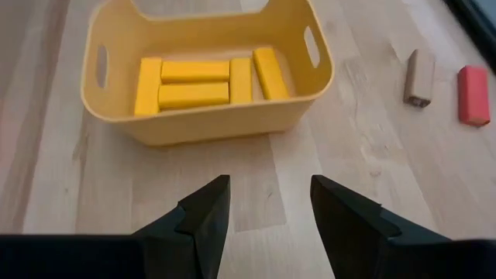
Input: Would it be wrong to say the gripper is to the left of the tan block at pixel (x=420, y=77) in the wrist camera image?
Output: no
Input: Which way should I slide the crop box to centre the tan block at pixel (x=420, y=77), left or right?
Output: right
